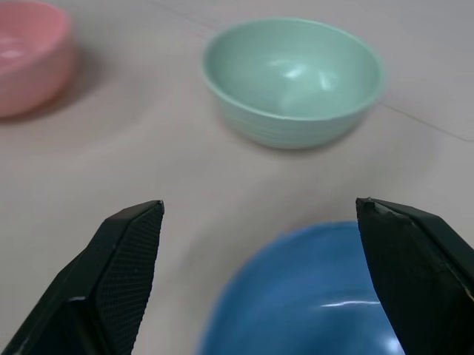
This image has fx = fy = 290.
the green bowl at pixel [293, 81] grip opening: 12 cm
distance the green bowl at pixel [293, 81] to the blue bowl at pixel [301, 299]: 18 cm
